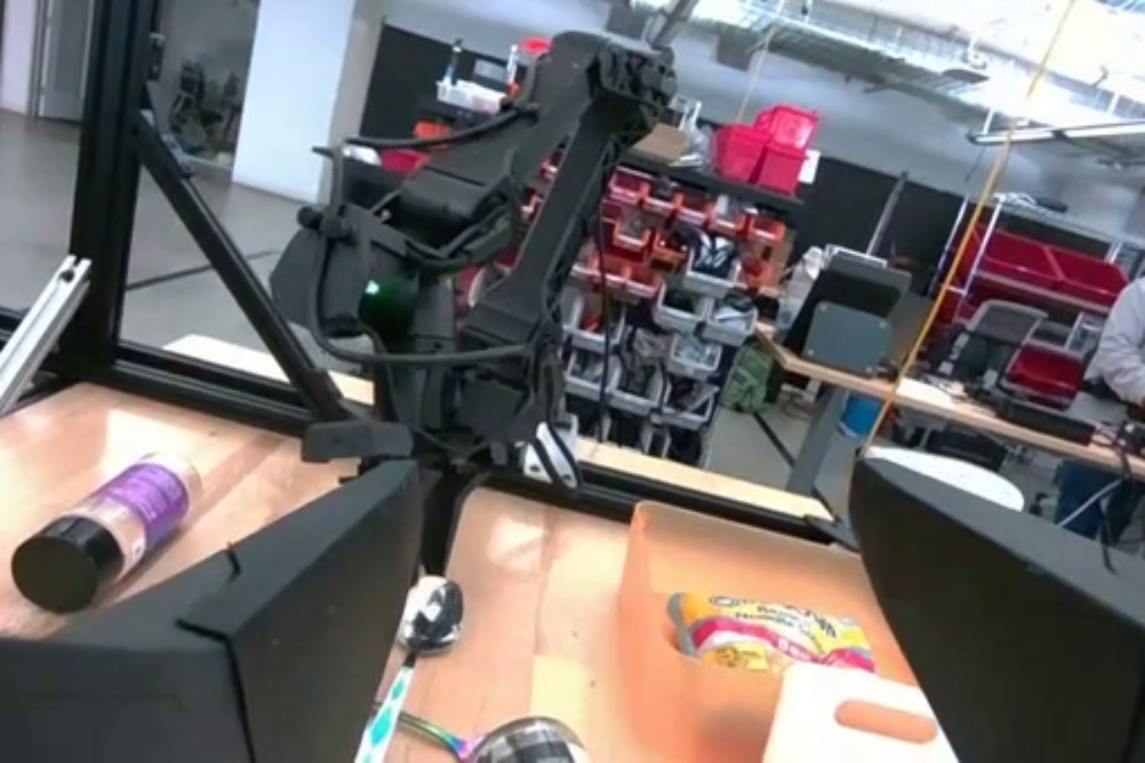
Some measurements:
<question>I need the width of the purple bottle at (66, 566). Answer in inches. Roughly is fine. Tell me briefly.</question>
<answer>About 2 inches, judging by the image.</answer>
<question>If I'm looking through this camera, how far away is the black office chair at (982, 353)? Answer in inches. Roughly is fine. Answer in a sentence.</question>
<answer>It's roughly 136 inches from the lens.</answer>
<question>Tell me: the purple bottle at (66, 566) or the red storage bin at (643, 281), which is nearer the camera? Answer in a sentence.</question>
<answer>The purple bottle is the nearer one.</answer>
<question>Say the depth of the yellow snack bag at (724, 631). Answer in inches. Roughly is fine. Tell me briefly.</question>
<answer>Approximately 18 inches.</answer>
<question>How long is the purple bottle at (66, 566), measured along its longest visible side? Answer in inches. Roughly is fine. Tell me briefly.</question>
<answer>4 inches end to end.</answer>
